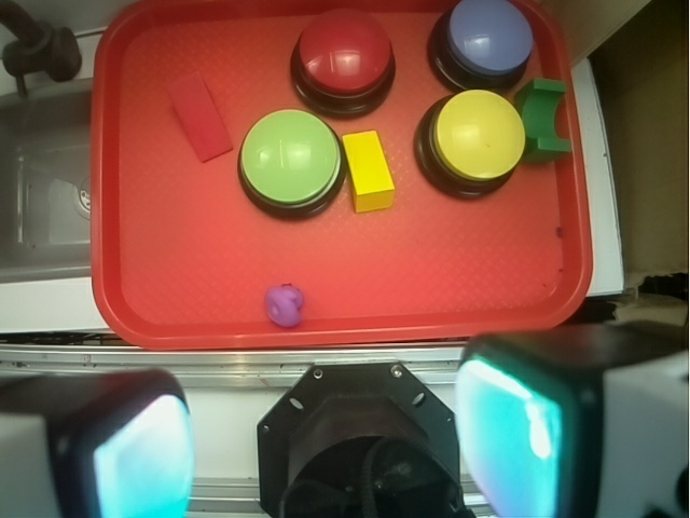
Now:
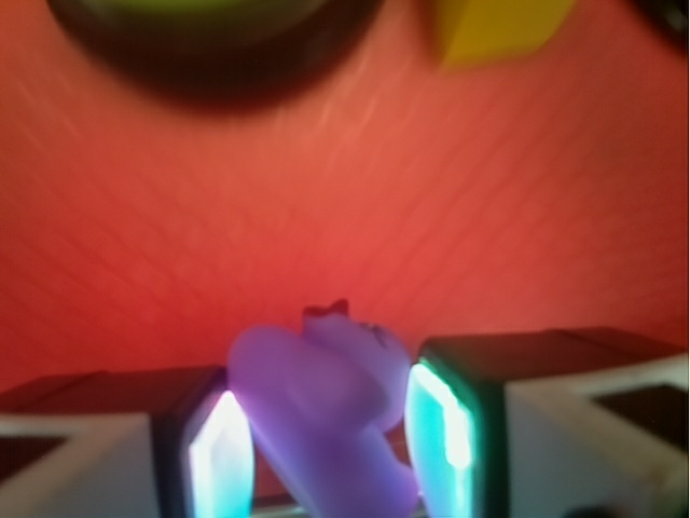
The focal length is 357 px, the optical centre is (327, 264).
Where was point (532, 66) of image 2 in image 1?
[390, 211]
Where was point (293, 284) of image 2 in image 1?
[304, 275]
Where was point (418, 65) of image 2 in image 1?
[351, 209]
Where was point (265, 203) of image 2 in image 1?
[298, 248]
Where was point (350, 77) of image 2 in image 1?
[329, 212]
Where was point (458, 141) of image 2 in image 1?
[362, 234]
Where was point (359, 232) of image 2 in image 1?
[327, 260]
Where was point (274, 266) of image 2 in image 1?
[298, 268]
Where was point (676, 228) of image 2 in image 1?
[454, 270]
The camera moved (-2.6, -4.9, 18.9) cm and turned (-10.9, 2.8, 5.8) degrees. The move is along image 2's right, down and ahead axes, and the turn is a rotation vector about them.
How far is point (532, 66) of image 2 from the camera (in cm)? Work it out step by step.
Match in image 1: (390, 211)
Lens distortion: too large to triangulate
Estimated depth ≈ 9.2 cm
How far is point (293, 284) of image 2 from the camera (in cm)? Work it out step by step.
Match in image 1: (304, 275)
Lens distortion: small
Without the rotation = (304, 275) rotated by (10.9, -2.8, -5.8) degrees = (284, 210)
Parallax in y = 210 − 284 = -74 px
Pixels from centre = 210 − 264 = -54 px
Depth = (focal length × move down − pixels from centre × move ahead) / parallax = (357 × (-4.9) − (-54) × 18.9) / (-74) = (-1749.3 − (-1020.6)) / (-74) = -728.7 / (-74) = 9.8 cm
